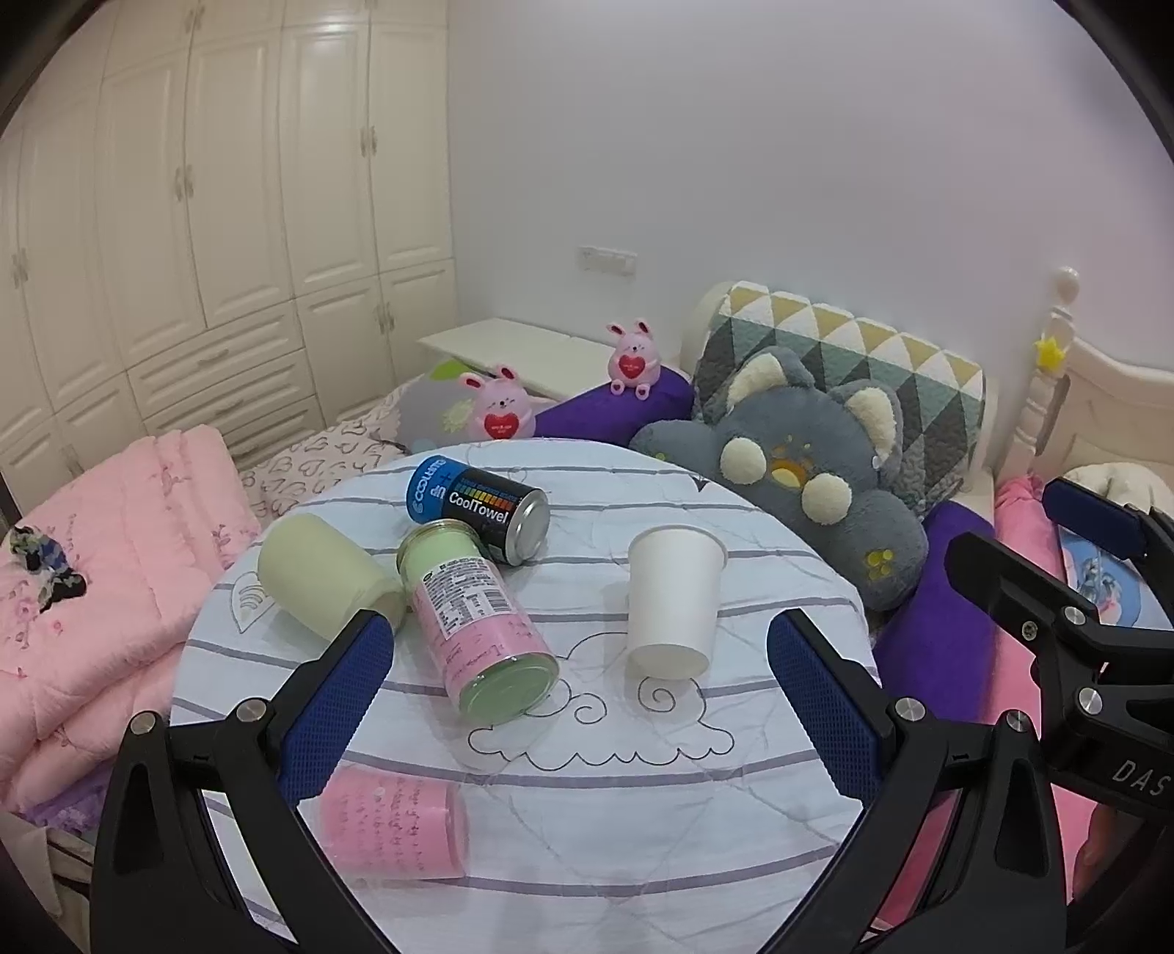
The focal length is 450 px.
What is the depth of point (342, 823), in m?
0.14
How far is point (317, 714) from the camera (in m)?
0.07
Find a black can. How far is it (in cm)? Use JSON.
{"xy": [507, 514], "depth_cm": 33.5}
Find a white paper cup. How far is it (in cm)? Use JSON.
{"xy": [674, 564], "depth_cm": 28.5}
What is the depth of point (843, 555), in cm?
69.5
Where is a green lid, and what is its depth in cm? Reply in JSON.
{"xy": [511, 687], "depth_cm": 24.0}
